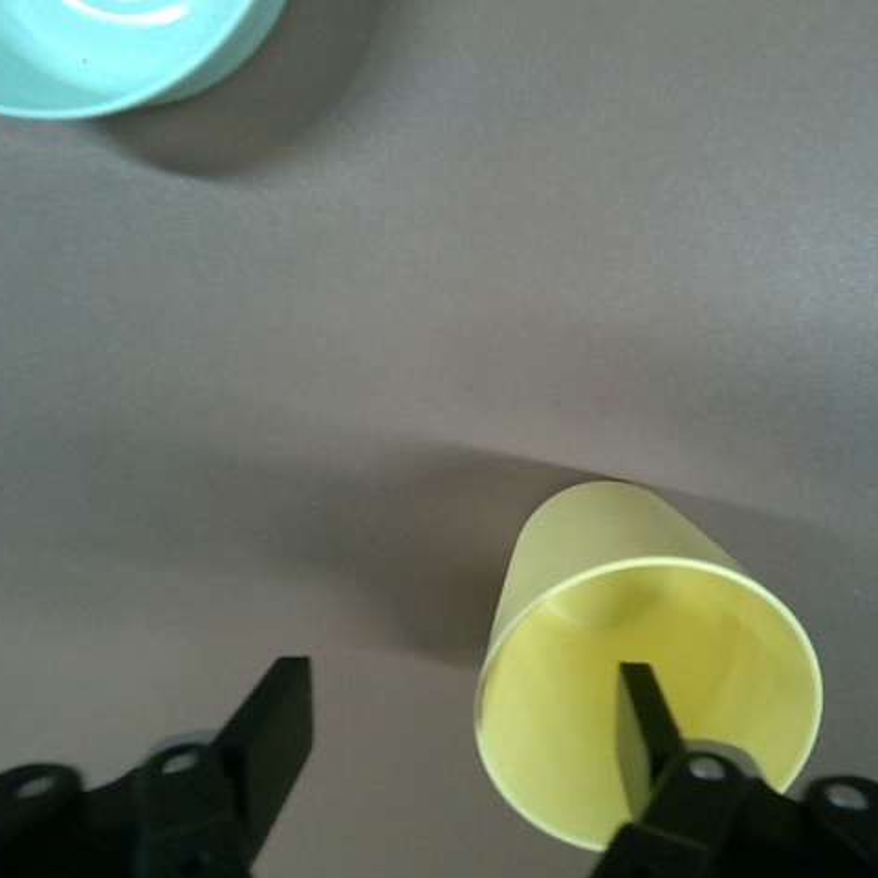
- how far left right up down to get on the bowl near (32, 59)
- 115 mm to the left, 162 mm up
- Would the bowl remain out ahead of the end effector after it moves 17 mm forward?
- yes
